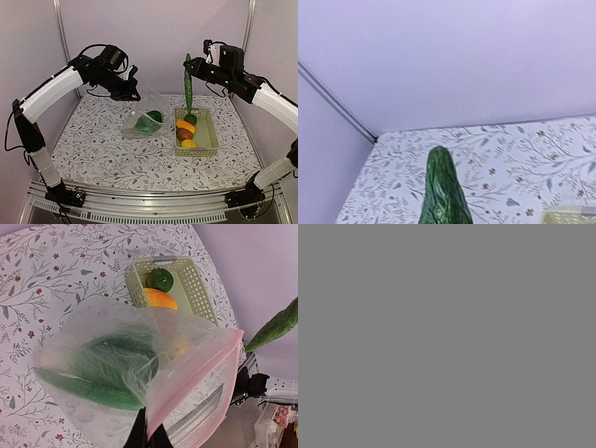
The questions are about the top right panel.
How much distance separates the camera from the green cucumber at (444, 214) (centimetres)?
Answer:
The camera is 7.3 cm from the green cucumber at (444, 214).
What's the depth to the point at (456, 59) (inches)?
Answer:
Its depth is about 20.9 in.
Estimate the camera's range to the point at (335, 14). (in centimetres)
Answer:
Depth: 52.9 cm.
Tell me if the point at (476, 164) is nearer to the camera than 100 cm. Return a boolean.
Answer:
True
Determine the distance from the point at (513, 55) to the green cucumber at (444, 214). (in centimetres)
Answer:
It's about 45.0 cm.
